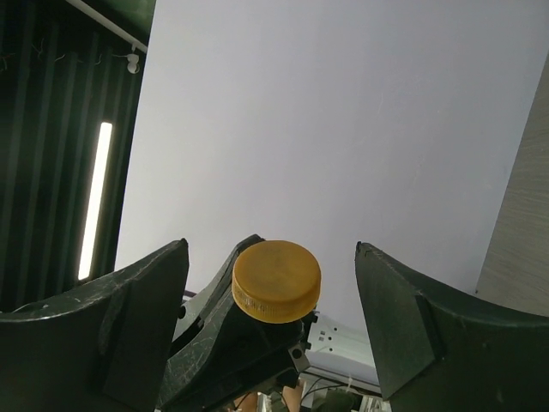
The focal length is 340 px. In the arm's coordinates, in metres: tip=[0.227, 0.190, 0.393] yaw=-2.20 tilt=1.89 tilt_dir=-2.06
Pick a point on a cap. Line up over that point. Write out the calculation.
Cap: pixel (275, 274)
Spot straight below the gripper: (269, 246)
Gap right in the image ≈ -0.012 m
Gap up in the image ≈ 0.000 m
Image right, in the arm's axes = (cos(yaw), sin(yaw)) = (cos(-2.20), sin(-2.20)) = (-0.589, -0.808)
Image up, in the arm's axes = (-sin(yaw), cos(yaw)) = (0.808, -0.589)
Move = gap right × image right + gap up × image up = -0.012 × (-0.589, -0.808) + 0.000 × (0.808, -0.589) = (0.007, 0.010) m
New position = tip + move = (0.227, 0.190) + (0.007, 0.010) = (0.234, 0.200) m
Distance to move = √(0.007² + 0.010²) = 0.012 m
Lined up before the move (within 0.02 m)? 0.012 < 0.02, so yes
